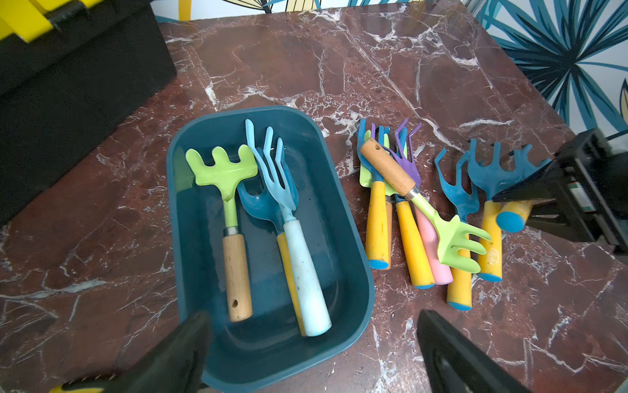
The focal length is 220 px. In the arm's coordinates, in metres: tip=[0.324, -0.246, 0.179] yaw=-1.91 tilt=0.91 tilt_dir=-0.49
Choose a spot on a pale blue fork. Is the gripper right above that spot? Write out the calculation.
Pale blue fork: pixel (305, 272)
Spot straight below the gripper: (285, 309)
Gap right in the picture ≈ 0.013 m
Gap up in the picture ≈ 0.031 m
Picture right, in the arm's axes = (cos(yaw), sin(yaw)) = (cos(-1.91), sin(-1.91)) = (-0.333, -0.943)
Picture up, in the arm's axes = (-sin(yaw), cos(yaw)) = (0.943, -0.333)
Move = gap right * picture right + gap up * picture up = 0.013 * (-0.333, -0.943) + 0.031 * (0.943, -0.333) = (0.025, -0.023) m
Goal = tip + move = (0.324, -0.246) + (0.025, -0.023) = (0.349, -0.269) m
Distance to move = sqrt(0.025^2 + (-0.023)^2) = 0.034 m
Lined up (within 0.02 m)? 0.034 >= 0.02, so no
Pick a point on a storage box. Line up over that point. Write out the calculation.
Storage box: pixel (342, 238)
Spot straight below the gripper: (285, 309)
Gap right in the picture ≈ 0.057 m
Gap up in the picture ≈ 0.068 m
Picture right, in the arm's axes = (cos(yaw), sin(yaw)) = (cos(-1.91), sin(-1.91)) = (-0.333, -0.943)
Picture up, in the arm's axes = (-sin(yaw), cos(yaw)) = (0.943, -0.333)
Move = gap right * picture right + gap up * picture up = 0.057 * (-0.333, -0.943) + 0.068 * (0.943, -0.333) = (0.045, -0.076) m
Goal = tip + move = (0.324, -0.246) + (0.045, -0.076) = (0.369, -0.322) m
Distance to move = sqrt(0.045^2 + (-0.076)^2) = 0.088 m
Lined up before moving (within 0.02 m)? 0.088 >= 0.02, so no
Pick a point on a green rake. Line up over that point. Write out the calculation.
Green rake: pixel (451, 238)
Spot straight below the gripper: (285, 309)
Gap right in the picture ≈ 0.200 m
Gap up in the picture ≈ 0.075 m
Picture right, in the arm's axes = (cos(yaw), sin(yaw)) = (cos(-1.91), sin(-1.91)) = (-0.333, -0.943)
Picture up, in the arm's axes = (-sin(yaw), cos(yaw)) = (0.943, -0.333)
Move = gap right * picture right + gap up * picture up = 0.200 * (-0.333, -0.943) + 0.075 * (0.943, -0.333) = (0.004, -0.214) m
Goal = tip + move = (0.324, -0.246) + (0.004, -0.214) = (0.328, -0.460) m
Distance to move = sqrt(0.004^2 + (-0.214)^2) = 0.214 m
Lined up before moving (within 0.02 m)? 0.214 >= 0.02, so no
